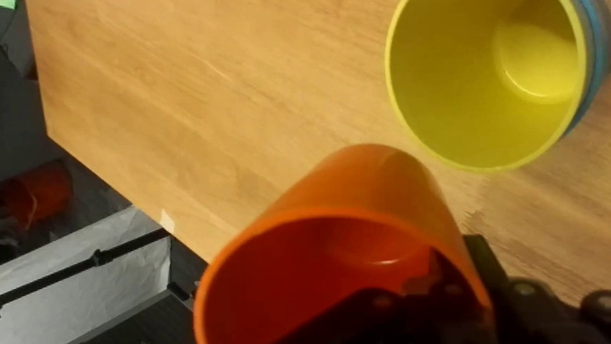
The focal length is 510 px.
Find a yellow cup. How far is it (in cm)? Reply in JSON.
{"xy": [490, 35], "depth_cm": 26.2}
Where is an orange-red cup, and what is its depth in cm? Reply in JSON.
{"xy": [352, 233], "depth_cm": 21.5}
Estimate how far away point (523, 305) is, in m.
0.121
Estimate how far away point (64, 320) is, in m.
1.643
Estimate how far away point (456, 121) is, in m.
0.226
